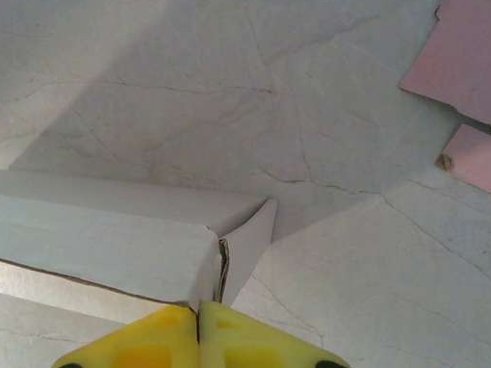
If I poke the box at (113, 250) on its left side, will it slide toward the centre of the photo?
yes

Taking x to grow rightward, would the offset dx = x_object - x_centre for the pink cardboard blank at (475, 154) be negative or positive?
positive

